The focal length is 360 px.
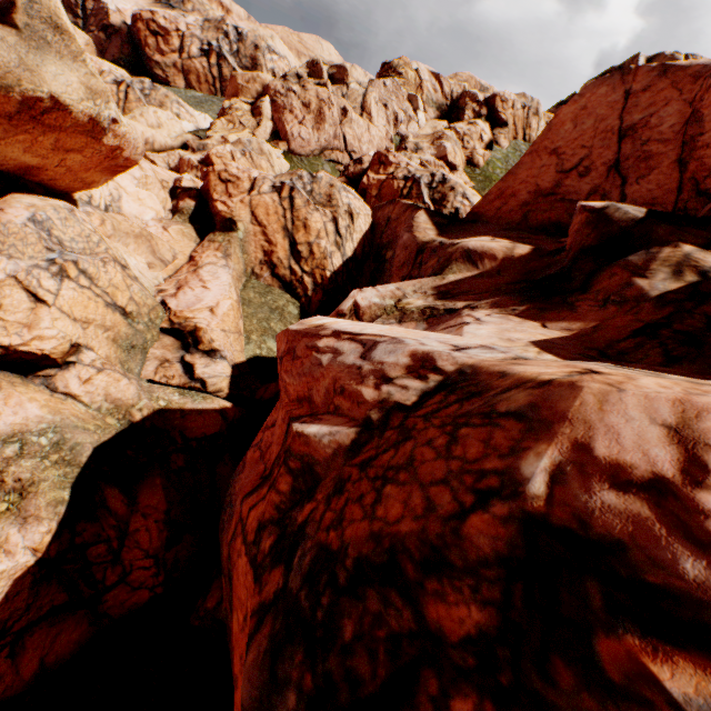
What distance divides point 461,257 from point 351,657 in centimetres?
1574

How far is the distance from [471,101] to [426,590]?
62.5 meters

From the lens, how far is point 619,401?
12.6 ft

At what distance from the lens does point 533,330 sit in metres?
9.88

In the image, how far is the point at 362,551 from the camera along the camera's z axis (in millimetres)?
4242

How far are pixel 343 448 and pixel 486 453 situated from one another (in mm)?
2907

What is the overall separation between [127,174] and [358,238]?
49.7 feet

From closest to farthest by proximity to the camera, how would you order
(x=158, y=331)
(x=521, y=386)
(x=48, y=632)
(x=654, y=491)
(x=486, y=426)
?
(x=654, y=491) < (x=486, y=426) < (x=521, y=386) < (x=48, y=632) < (x=158, y=331)

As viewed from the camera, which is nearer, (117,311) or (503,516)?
(503,516)

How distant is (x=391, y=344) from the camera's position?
309 inches

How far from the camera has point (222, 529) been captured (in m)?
10.1

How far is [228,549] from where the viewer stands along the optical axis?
8797 millimetres

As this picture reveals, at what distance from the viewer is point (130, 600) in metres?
10.6

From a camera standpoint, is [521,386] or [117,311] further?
[117,311]

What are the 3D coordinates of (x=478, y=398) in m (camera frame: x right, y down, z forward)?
(1.81, 0.63, 5.23)

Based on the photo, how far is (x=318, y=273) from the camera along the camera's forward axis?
24.0m

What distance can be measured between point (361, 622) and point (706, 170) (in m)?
23.3

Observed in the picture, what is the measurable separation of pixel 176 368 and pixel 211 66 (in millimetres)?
86992

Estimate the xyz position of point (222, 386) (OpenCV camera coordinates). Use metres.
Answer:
(-6.21, 1.43, 16.62)

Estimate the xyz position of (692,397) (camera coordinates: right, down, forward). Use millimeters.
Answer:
(3633, 449, 3830)

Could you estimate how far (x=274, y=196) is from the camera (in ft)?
78.3

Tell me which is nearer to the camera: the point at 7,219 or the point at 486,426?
the point at 486,426

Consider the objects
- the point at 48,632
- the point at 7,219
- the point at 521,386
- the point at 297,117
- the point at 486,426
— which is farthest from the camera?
the point at 297,117
